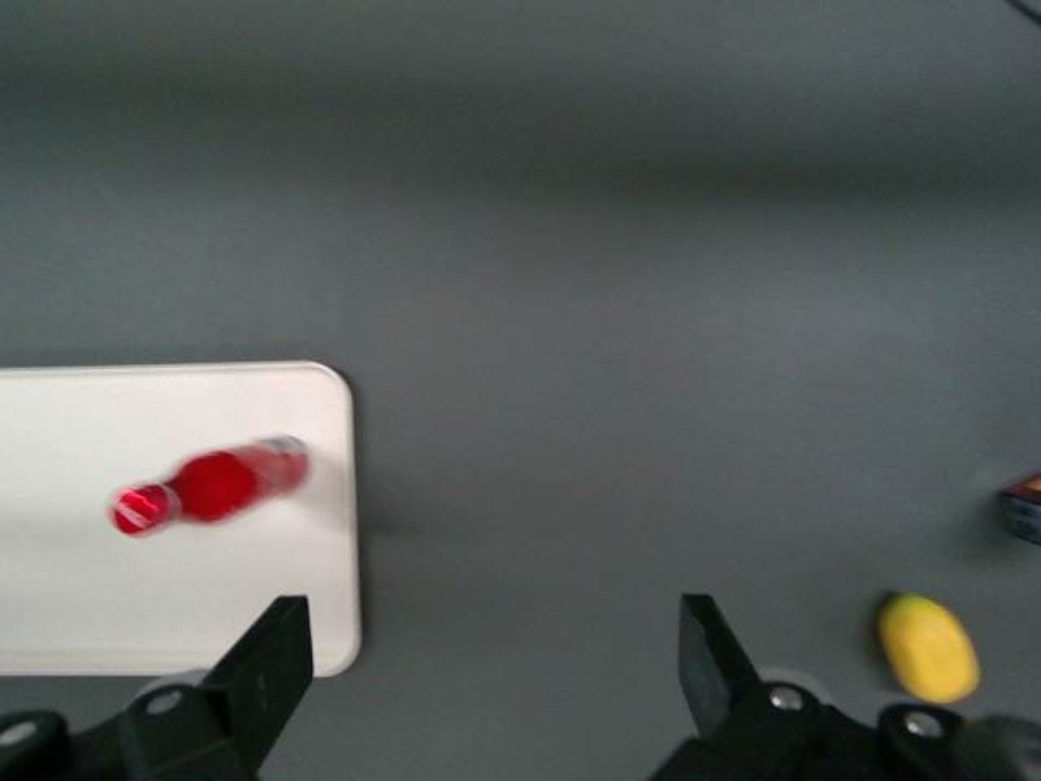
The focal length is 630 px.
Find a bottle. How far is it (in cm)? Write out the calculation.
Location: (218, 484)
Edges: (200, 455), (221, 518)
Size in pixels = √((221 - 200)² + (518 - 455)²) = 66 px
Actual size ≈ 4.2 cm
Distance = focal length · actual size / size in pixels = 630 · 4.2 / 66 = 40.1 cm
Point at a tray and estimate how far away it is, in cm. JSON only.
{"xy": [100, 601], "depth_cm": 53.6}
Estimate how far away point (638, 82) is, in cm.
50.0
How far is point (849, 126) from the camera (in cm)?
49.4
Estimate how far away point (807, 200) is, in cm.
49.8
